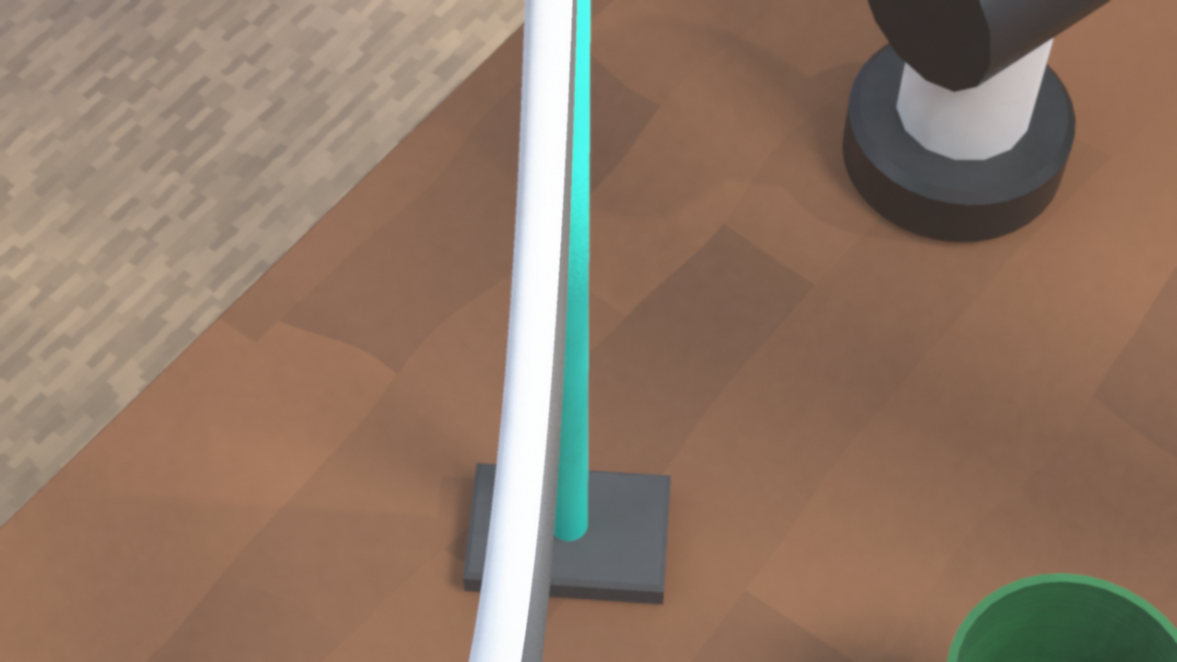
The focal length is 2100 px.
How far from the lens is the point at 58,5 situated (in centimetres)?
187.0

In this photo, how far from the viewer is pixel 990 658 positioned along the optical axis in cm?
71.2

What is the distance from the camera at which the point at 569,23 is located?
499mm

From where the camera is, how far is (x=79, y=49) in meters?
1.843

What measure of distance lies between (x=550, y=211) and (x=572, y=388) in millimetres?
203

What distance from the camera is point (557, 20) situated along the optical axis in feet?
1.627

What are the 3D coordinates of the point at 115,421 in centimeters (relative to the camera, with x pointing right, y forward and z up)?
(-19.1, 84.6, -3.6)

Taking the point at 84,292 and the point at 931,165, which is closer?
the point at 931,165

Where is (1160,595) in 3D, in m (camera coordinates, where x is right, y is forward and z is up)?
(0.220, 0.806, -0.101)

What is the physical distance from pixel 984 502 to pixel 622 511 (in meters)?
0.144

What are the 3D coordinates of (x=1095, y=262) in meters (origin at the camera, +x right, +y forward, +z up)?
(0.215, 0.889, 0.029)

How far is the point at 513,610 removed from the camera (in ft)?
1.539

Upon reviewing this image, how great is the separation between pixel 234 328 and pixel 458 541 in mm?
137

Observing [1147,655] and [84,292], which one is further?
[84,292]

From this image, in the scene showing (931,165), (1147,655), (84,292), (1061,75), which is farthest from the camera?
(84,292)

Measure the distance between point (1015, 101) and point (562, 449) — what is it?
0.820ft

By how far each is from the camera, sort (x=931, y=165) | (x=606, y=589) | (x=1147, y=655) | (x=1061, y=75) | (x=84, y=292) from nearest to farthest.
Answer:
(x=1147, y=655), (x=606, y=589), (x=931, y=165), (x=1061, y=75), (x=84, y=292)

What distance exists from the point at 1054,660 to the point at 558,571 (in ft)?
0.615

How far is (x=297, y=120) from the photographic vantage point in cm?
180.1

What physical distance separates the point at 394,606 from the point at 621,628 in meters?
0.087

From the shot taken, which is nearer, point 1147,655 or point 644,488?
point 1147,655

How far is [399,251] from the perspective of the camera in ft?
2.924

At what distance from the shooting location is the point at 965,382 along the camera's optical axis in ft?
2.812
